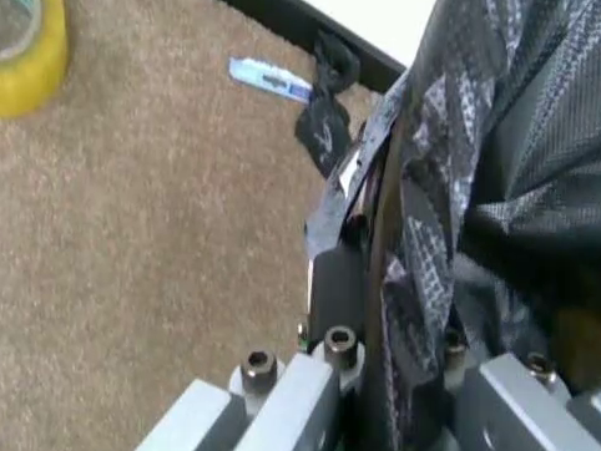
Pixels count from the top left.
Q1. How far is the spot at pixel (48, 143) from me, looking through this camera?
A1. The depth is 38.7 cm.

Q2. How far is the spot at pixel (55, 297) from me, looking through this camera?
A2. The depth is 36.2 cm.

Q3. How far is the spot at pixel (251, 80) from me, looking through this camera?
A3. The depth is 48.7 cm.

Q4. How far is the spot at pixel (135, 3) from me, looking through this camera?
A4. The depth is 45.0 cm.

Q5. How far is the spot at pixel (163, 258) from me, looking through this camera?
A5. The depth is 40.6 cm.

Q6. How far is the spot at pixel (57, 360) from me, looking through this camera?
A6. The depth is 35.2 cm.

